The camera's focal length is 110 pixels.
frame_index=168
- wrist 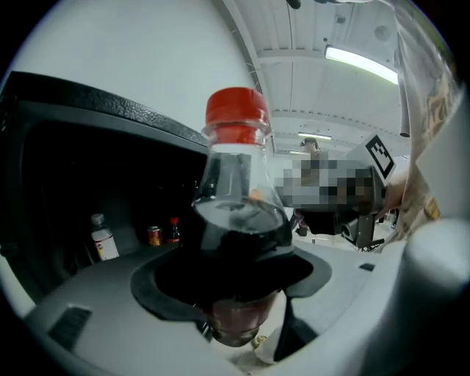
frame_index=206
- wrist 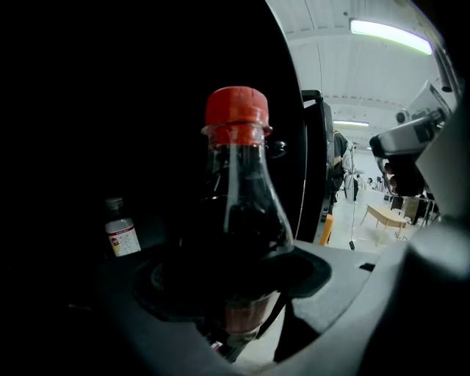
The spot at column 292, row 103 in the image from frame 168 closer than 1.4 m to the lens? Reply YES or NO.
NO
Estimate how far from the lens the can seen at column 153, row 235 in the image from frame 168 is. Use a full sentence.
The can seen at column 153, row 235 in the image from frame 168 is at a depth of 0.32 m.
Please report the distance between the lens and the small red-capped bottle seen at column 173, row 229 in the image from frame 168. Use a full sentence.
The distance between the lens and the small red-capped bottle seen at column 173, row 229 in the image from frame 168 is 0.32 m.
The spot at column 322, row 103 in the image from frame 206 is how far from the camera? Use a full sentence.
The spot at column 322, row 103 in the image from frame 206 sits 0.15 m from the camera.
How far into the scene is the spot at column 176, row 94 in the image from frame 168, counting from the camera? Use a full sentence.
The image puts the spot at column 176, row 94 in the image from frame 168 at a depth of 0.50 m.
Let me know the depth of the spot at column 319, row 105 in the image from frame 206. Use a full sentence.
The spot at column 319, row 105 in the image from frame 206 has a depth from the camera of 0.15 m.
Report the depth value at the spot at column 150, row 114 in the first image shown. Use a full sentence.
Looking through the camera, the spot at column 150, row 114 in the first image shown is about 0.09 m away.
